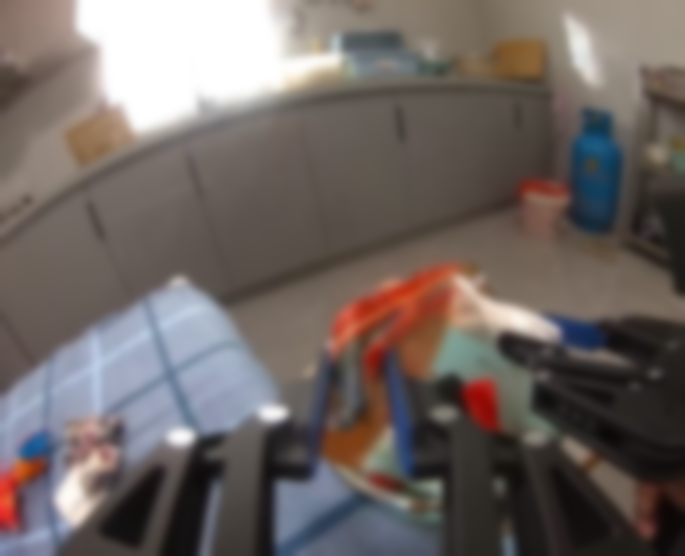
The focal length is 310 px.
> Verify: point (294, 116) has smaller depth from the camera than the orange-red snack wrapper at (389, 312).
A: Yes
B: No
B
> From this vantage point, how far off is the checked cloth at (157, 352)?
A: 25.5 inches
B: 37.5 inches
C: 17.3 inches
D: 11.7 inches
D
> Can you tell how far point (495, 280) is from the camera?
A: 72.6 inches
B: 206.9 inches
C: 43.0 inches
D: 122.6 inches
C
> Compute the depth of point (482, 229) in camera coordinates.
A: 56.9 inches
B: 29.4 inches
A
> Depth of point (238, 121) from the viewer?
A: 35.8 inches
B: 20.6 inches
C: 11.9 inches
A
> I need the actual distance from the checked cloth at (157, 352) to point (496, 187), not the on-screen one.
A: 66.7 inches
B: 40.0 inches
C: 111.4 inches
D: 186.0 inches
A
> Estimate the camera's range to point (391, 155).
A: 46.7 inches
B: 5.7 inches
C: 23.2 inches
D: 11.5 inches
A
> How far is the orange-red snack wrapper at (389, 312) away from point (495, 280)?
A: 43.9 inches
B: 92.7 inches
A
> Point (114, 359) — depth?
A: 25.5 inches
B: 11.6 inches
B
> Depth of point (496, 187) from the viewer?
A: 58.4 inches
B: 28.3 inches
A
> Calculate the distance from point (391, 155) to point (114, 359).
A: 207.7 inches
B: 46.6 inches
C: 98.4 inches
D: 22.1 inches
B
